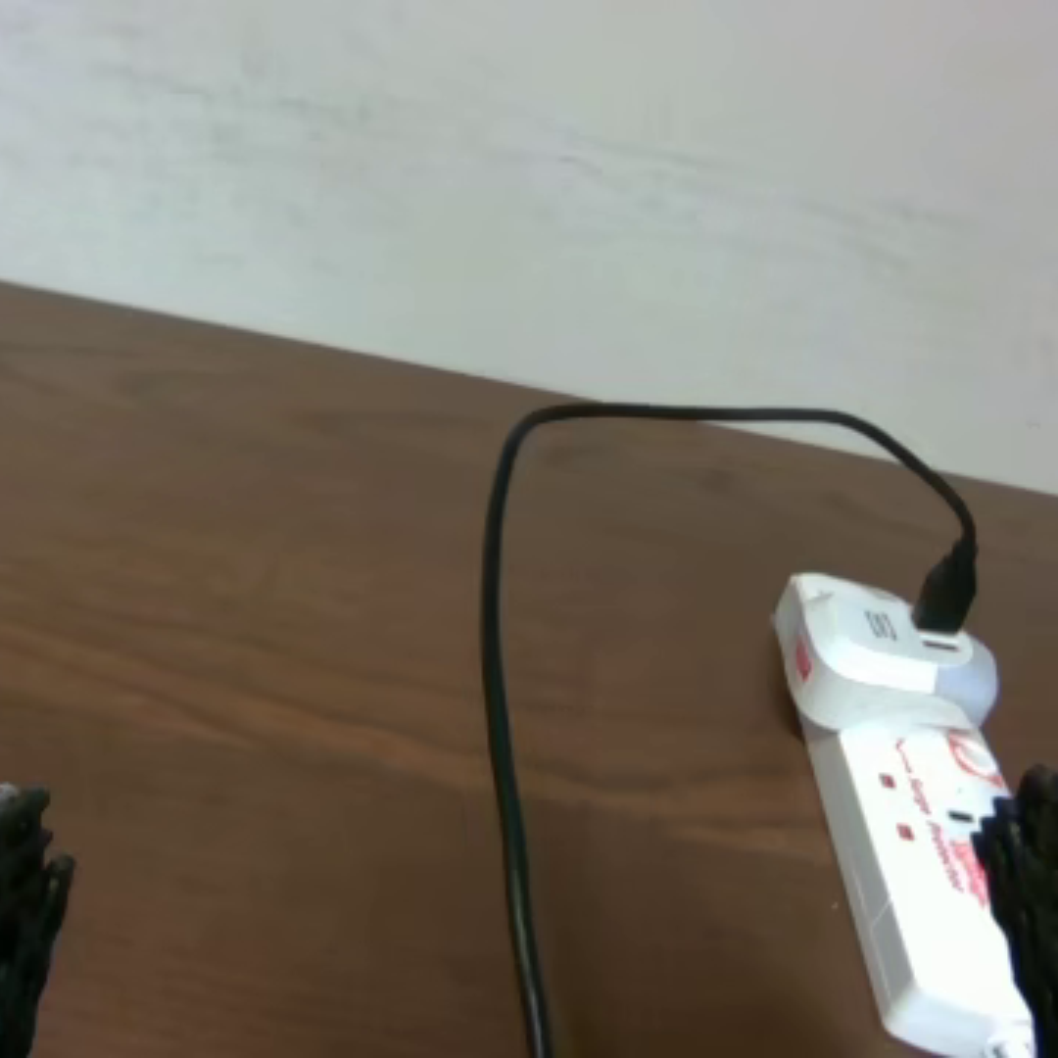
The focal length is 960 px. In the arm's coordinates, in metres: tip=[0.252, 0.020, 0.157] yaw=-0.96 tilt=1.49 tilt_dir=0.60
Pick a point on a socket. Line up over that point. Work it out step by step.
Socket: at (906, 839)
Spot straight below the gripper: below the image
Offset right in the image ≈ 0.151 m
Offset up in the image ≈ 0.152 m
Image right, in the arm's axes = (cos(yaw), sin(yaw)) = (cos(-0.96), sin(-0.96)) = (0.574, -0.819)
Image up, in the arm's axes = (-sin(yaw), cos(yaw)) = (0.819, 0.574)
Move = offset right × image right + offset up × image up = 0.151 × (0.574, -0.819) + 0.152 × (0.819, 0.574) = (0.211, -0.036) m
Goal = tip + move = (0.252, 0.020) + (0.211, -0.036) = (0.463, -0.016) m
Length of the move = √(0.211² + (-0.036)²) = 0.214 m
Lined up before the move (within 0.02 m)? 0.214 ≥ 0.02, so no
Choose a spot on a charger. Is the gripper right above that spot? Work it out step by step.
Charger: at (501, 677)
Spot straight below the gripper: below the image
Offset right in the image ≈ 0.022 m
Offset up in the image ≈ 0.225 m
Image right, in the arm's axes = (cos(yaw), sin(yaw)) = (cos(-0.96), sin(-0.96)) = (0.574, -0.819)
Image up, in the arm's axes = (-sin(yaw), cos(yaw)) = (0.819, 0.574)
Move = offset right × image right + offset up × image up = 0.022 × (0.574, -0.819) + 0.225 × (0.819, 0.574) = (0.197, 0.111) m
Goal = tip + move = (0.252, 0.020) + (0.197, 0.111) = (0.449, 0.131) m
Length of the move = √(0.197² + 0.111²) = 0.226 m
Lined up (within 0.02 m)? 0.226 ≥ 0.02, so no
